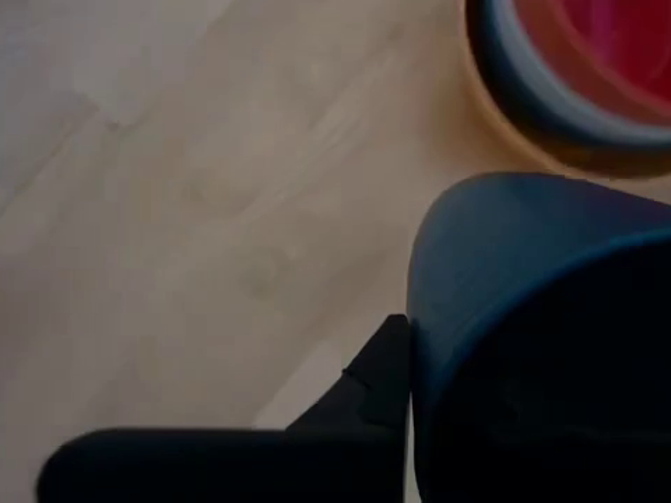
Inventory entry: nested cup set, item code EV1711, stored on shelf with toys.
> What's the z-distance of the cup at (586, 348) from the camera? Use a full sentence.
The distance from the camera to the cup at (586, 348) is 13.3 cm.
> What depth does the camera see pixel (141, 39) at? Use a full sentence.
The distance from the camera to pixel (141, 39) is 27.5 cm.
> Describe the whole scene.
A dark blue cup-like object sits at the right, touching the dark shape of a gripper along the bottom. Behind it, in the top right corner, round containers in orange, blue, pale grey and red are nested together. The rest of the view is a dimly lit, pale wood-look surface.
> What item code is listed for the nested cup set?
The item code listed is EV1711.
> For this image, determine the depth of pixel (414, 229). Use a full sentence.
Looking through the camera, pixel (414, 229) is about 27.3 cm away.
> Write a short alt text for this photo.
A dim close-up of a dark blue cup at a gripper, with a stack of colorful round containers on a pale wood-look surface.
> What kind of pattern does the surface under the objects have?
It has a pale wood-like look with faint streaks and lines running diagonally.
